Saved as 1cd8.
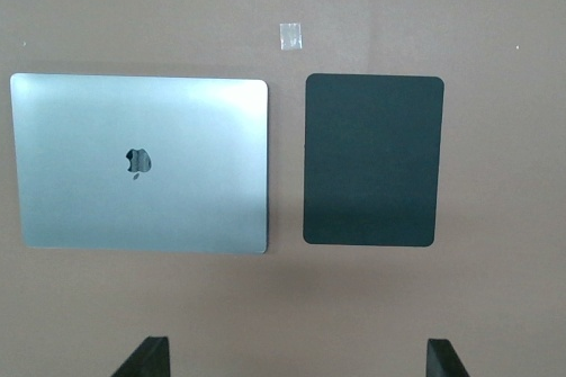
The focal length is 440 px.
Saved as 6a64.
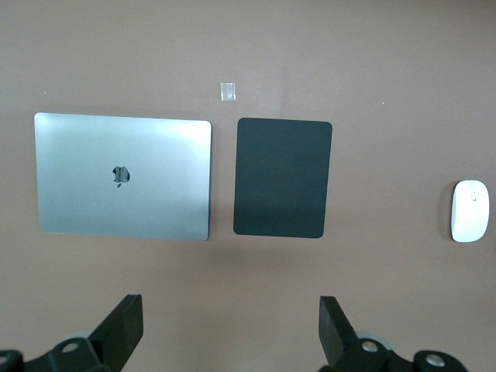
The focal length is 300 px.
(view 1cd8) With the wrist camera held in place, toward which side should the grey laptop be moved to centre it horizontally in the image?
right

